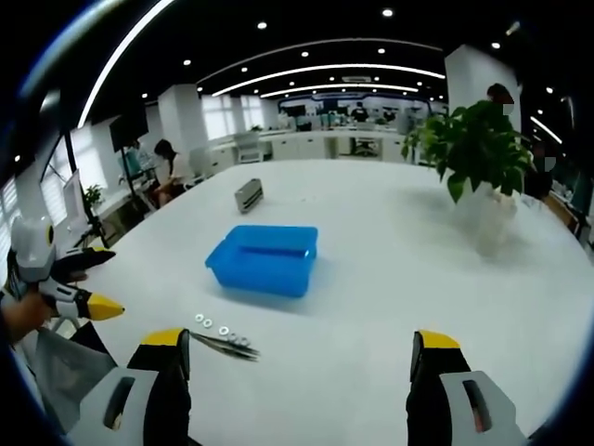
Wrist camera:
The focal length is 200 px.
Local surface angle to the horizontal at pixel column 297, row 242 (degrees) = 81
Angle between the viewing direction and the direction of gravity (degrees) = 60
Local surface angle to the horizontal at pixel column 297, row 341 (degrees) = 0
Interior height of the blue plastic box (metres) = 0.050
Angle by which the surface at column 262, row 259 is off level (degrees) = 1
